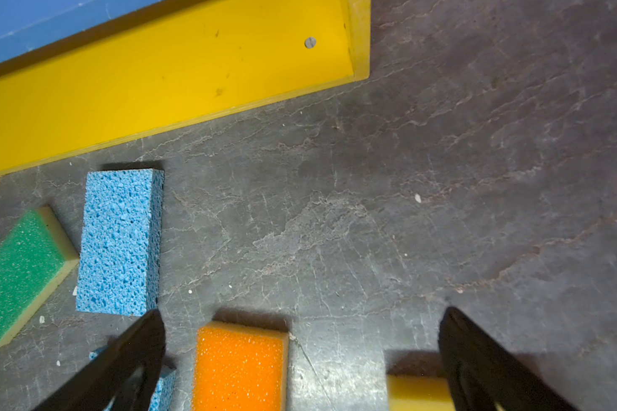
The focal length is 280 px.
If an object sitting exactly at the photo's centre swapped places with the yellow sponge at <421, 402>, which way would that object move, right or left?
right
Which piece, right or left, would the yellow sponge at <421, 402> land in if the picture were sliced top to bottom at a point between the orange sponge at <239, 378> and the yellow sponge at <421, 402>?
right
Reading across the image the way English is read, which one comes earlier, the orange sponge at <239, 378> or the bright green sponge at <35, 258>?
the bright green sponge
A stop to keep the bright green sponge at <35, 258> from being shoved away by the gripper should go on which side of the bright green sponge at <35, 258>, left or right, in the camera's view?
left
